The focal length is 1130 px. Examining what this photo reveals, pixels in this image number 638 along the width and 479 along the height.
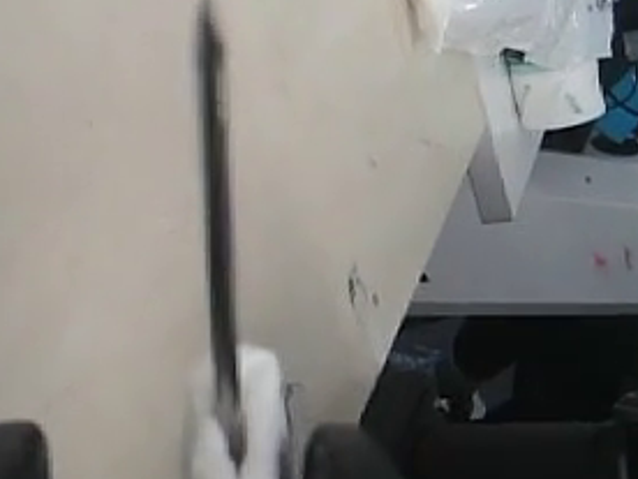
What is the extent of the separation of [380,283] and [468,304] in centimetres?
115.1

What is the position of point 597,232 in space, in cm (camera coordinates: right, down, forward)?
(39.0, -1.1, 168.9)

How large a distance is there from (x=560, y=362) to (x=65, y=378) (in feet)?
5.98

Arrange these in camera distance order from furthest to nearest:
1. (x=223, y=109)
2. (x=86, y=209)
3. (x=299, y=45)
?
(x=299, y=45)
(x=223, y=109)
(x=86, y=209)

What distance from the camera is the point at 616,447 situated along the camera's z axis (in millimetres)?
521

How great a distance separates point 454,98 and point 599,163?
3.164ft

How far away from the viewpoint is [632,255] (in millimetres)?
1699

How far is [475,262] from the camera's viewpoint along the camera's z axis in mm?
1729

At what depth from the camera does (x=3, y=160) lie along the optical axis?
340 mm

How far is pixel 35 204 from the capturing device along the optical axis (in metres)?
0.35

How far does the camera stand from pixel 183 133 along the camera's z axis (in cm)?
44.7

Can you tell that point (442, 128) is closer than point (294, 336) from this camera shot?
No

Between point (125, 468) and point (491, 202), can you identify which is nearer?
point (125, 468)

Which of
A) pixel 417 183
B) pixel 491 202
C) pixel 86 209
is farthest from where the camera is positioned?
pixel 491 202

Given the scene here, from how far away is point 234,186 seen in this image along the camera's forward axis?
1.572 ft

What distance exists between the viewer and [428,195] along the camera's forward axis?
2.370 feet

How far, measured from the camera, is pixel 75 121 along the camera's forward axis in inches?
14.86

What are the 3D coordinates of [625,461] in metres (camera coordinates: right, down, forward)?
(0.129, 0.094, 0.515)

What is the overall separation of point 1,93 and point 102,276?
74mm

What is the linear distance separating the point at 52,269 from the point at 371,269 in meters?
0.28

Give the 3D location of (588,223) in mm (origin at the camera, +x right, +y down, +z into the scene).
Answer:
(377, -24, 1687)

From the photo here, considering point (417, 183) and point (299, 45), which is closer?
point (299, 45)

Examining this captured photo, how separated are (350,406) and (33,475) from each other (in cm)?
46.4
